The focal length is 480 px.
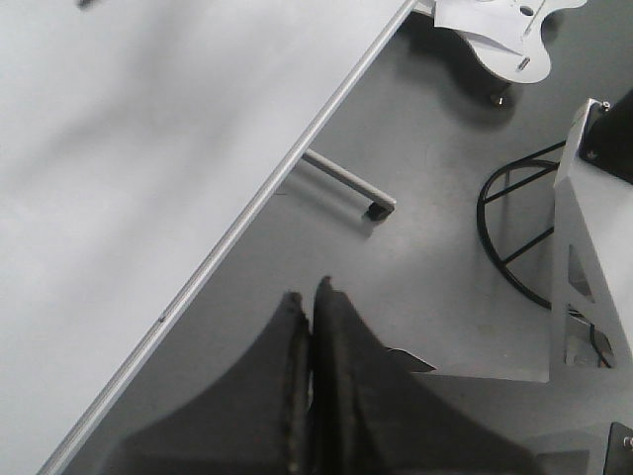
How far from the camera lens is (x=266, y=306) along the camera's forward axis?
1158 mm

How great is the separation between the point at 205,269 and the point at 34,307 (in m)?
0.140

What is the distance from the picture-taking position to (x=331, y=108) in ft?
1.670

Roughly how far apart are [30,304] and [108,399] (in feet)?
0.343

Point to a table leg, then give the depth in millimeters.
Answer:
(346, 180), 1283 millimeters

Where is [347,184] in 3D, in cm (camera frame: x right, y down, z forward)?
(8.1, -8.3, 128.9)

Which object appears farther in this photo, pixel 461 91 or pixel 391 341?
pixel 461 91

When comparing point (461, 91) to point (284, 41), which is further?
point (461, 91)

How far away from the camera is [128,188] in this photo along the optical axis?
0.347 meters

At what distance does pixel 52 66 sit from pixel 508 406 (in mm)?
600

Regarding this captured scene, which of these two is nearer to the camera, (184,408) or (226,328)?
(184,408)

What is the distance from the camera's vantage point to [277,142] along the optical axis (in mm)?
464

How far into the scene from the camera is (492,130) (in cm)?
158.3

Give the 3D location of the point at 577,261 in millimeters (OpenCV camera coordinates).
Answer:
(252, 45, 475)

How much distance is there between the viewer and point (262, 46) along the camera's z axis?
416 millimetres

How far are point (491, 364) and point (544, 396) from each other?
26.73 inches

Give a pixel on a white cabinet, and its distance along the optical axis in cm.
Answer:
(593, 258), 45.7 cm

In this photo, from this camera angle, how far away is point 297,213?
1291 mm

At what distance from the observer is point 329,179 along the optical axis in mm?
1364
